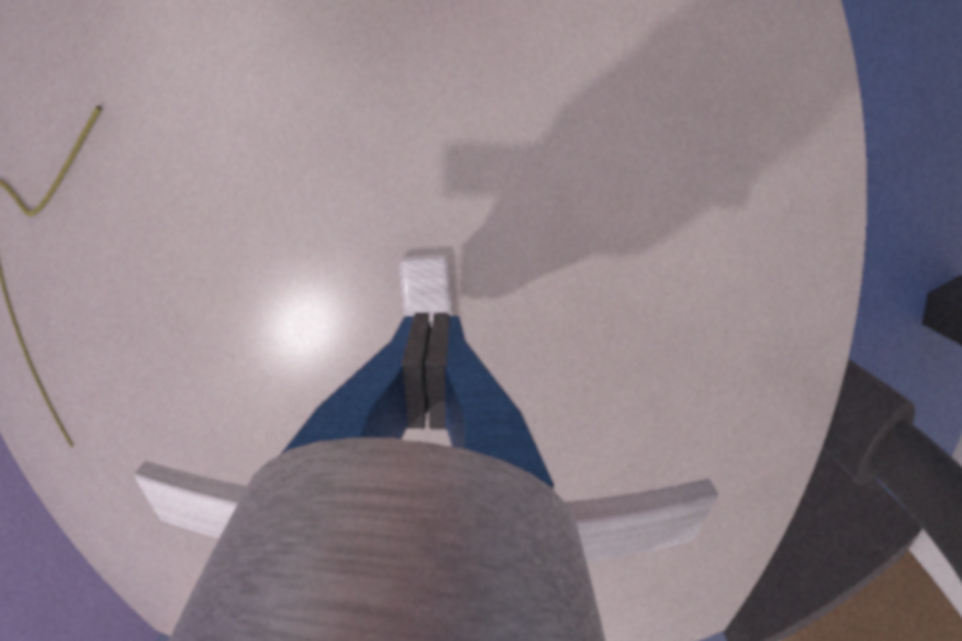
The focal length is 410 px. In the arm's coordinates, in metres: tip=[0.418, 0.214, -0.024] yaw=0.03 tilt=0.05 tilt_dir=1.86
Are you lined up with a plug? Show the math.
Plug: at (425, 284)
Where the gripper would land: (437, 314)
Offset right in the picture ≈ -0.005 m
Offset up in the picture ≈ 0.013 m
Picture right, in the arm's axes = (cos(yaw), sin(yaw)) = (cos(0.03), sin(0.03)) = (1.000, 0.030)
Picture up, in the arm's axes = (-sin(yaw), cos(yaw)) = (-0.030, 1.000)
Move = offset right × picture right + offset up × picture up = -0.005 × (1.000, 0.030) + 0.013 × (-0.030, 1.000) = (-0.005, 0.013) m
New position = tip + move = (0.418, 0.214) + (-0.005, 0.013) = (0.413, 0.227) m
Distance to move = √((-0.005)² + 0.013²) = 0.014 m
Lined up (within 0.02 m)? 0.014 < 0.02, so yes
